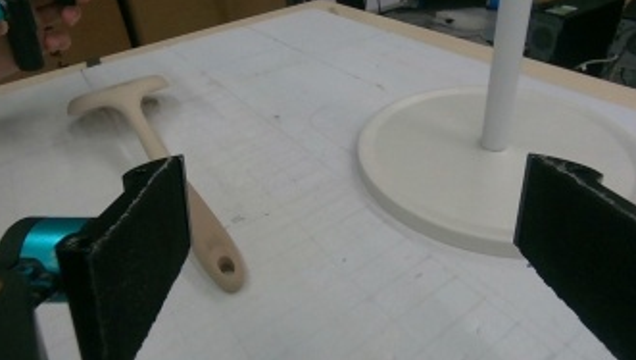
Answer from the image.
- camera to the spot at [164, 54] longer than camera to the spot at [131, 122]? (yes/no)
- yes
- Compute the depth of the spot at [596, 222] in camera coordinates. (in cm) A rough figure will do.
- 8 cm
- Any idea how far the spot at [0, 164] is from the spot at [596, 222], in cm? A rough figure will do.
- 46 cm
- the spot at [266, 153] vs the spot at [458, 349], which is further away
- the spot at [266, 153]
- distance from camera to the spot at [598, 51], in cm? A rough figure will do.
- 162 cm
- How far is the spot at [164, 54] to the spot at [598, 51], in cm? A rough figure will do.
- 171 cm
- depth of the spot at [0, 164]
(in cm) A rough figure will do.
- 38 cm
